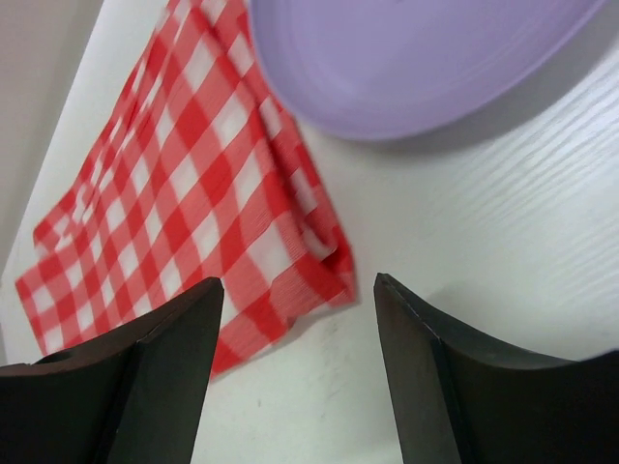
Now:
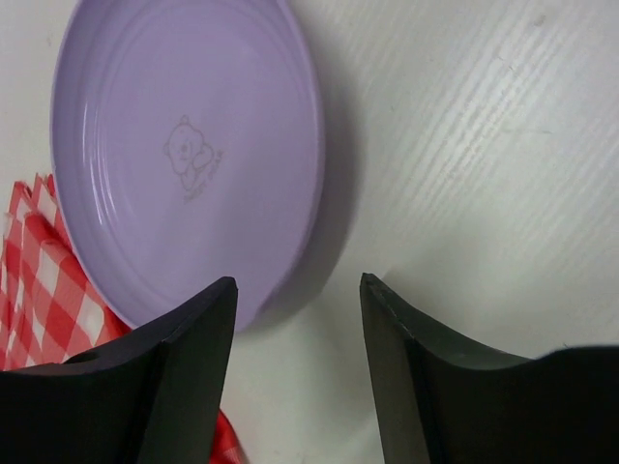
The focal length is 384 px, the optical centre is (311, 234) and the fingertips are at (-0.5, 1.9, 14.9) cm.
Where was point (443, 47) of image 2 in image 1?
out of view
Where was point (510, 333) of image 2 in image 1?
out of view
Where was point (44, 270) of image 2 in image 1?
[196, 63]
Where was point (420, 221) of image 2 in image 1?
out of view
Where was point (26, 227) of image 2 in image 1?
[189, 19]
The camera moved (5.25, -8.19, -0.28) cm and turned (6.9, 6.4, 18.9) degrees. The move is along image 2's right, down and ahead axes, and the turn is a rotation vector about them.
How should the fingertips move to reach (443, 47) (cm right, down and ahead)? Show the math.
In image 1: out of view, so can't triangulate
Estimated depth ≈ 13.9 cm
Right of the camera = (x − centre x) × depth / focal length = (443 − 311) × 13.9 / 384 = 4.8 cm
Down from the camera = (y − centre y) × depth / focal length = (47 − 234) × 13.9 / 384 = -6.8 cm
Offset = (right, down, depth) − fingertips = (4.8, -6.8, 13.9) − (-0.5, 1.9, 14.9) = (5.3, -8.7, -1.0) cm
Between the fingers? no
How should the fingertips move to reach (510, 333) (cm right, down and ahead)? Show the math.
In image 1: out of view, so can't triangulate
Estimated depth ≈ 13.8 cm
Right of the camera = (x − centre x) × depth / focal length = (510 − 311) × 13.8 / 384 = 7.2 cm
Down from the camera = (y − centre y) × depth / focal length = (333 − 234) × 13.8 / 384 = 3.6 cm
Offset = (right, down, depth) − fingertips = (7.2, 3.6, 13.8) − (-0.5, 1.9, 14.9) = (7.7, 1.7, -1.1) cm
Between the fingers? no
